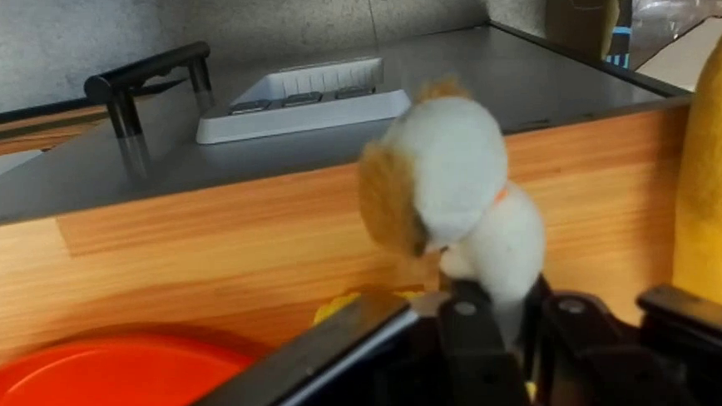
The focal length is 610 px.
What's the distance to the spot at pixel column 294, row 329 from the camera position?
8.6 in

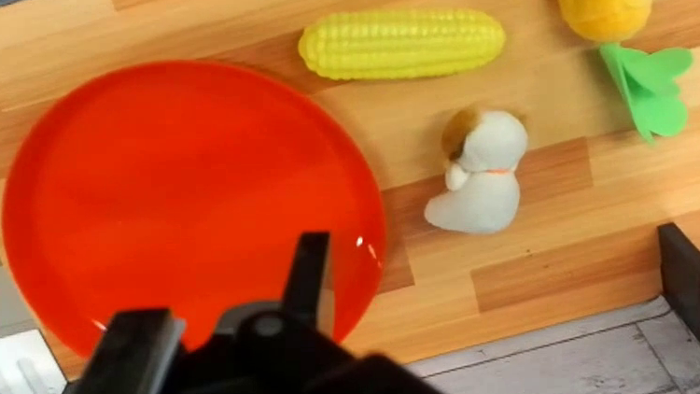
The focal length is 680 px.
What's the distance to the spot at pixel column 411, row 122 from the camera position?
13.4 in

